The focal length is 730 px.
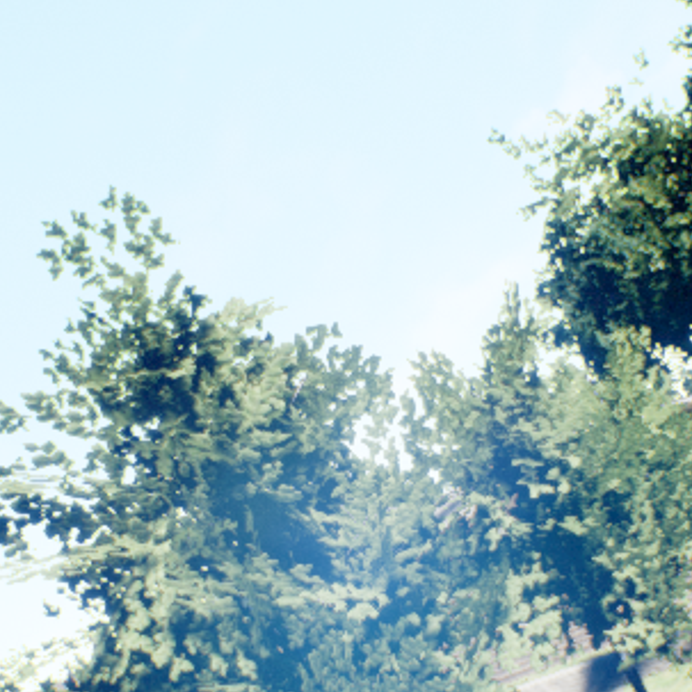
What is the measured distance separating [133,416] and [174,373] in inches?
19.1

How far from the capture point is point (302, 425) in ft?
20.3

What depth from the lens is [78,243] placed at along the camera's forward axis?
19.8 feet

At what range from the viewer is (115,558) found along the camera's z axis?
599 cm

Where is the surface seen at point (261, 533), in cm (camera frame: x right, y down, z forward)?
(-78, 176, 659)

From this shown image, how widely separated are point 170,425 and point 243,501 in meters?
0.91

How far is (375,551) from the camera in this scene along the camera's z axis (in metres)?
5.40

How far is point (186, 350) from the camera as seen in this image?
251 inches

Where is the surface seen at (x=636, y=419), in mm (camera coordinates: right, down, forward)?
(6544, 1735, 16252)

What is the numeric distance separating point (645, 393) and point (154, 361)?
1410 cm

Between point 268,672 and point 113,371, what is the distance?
271 centimetres

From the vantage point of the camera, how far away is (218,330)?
6475 mm

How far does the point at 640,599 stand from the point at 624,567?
2.46 feet

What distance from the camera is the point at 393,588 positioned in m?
6.12

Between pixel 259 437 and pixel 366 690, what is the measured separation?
6.91ft

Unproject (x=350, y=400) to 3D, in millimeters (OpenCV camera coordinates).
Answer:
(44, 541, 6635)

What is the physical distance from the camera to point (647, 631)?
990 cm

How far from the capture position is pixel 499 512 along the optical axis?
10423mm
